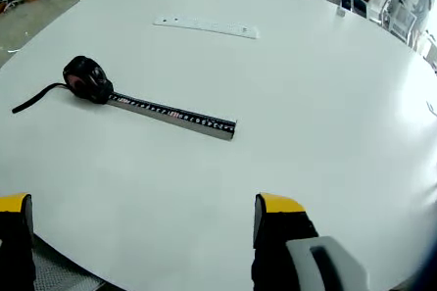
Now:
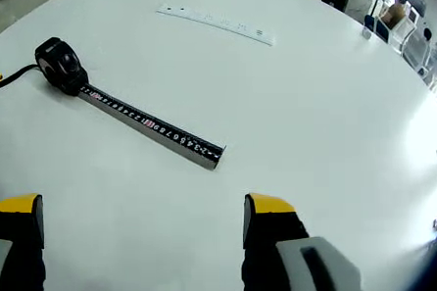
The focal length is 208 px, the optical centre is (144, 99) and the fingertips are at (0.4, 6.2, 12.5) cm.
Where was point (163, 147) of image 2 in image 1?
[187, 130]
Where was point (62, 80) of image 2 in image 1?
[92, 92]
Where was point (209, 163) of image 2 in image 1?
[226, 135]
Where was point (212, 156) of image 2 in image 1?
[228, 129]
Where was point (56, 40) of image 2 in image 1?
[82, 58]
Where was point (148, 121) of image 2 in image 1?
[173, 113]
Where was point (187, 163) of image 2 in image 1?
[207, 138]
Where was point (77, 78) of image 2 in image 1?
[105, 89]
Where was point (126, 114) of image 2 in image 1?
[154, 110]
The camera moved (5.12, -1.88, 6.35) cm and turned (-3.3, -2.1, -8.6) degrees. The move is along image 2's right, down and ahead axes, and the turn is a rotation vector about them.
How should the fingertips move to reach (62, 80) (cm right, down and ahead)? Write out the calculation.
Same point in image 1: (92, 92)
Lens distortion: too large to triangulate
Estimated depth ≈ 30.6 cm
Right of the camera ≈ -12.9 cm
Down from the camera ≈ -3.0 cm
Offset = (right, down, depth) − fingertips = (-12.9, -3.0, 30.6) − (0.4, 6.2, 12.5) = (-13.3, -9.2, 18.1) cm
Is that point where the fingertips would close? no
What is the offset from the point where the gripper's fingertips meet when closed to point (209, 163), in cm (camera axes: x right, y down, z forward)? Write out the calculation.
Same point in image 1: (226, 135)
Lens distortion: small
Corrected for the turn = (226, 135) rotated by (3.3, 2.1, 8.6) degrees = (229, 136)
Disparity in y = 136 − 163 = -27 px
Pixels from centre = 136 − 99 = 37 px
Depth = (focal length × move down − pixels from centre × move ahead) ÷ disparity = (208 × (-1.88) − 37 × 6.35) ÷ (-27) = (-391.04 − 234.95) ÷ (-27) = -625.99 ÷ (-27) = 23.2 cm
Right of the camera ≈ 7.7 cm
Down from the camera ≈ 7.6 cm
Offset = (right, down, depth) − fingertips = (7.7, 7.6, 23.2) − (0.4, 6.2, 12.5) = (7.3, 1.4, 10.7) cm
Is that point where the fingertips would close? no
